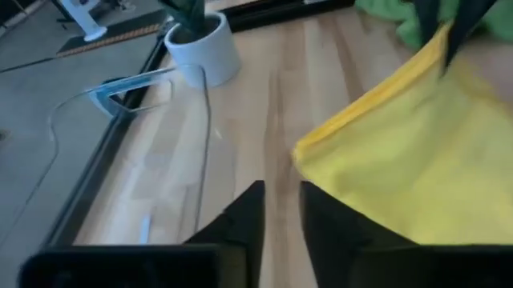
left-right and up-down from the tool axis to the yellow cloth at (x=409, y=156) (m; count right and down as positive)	0.128, 0.034
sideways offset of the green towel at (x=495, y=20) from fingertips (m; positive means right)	0.258
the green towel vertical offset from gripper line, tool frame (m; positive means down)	-0.090
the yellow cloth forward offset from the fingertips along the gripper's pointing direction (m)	0.124
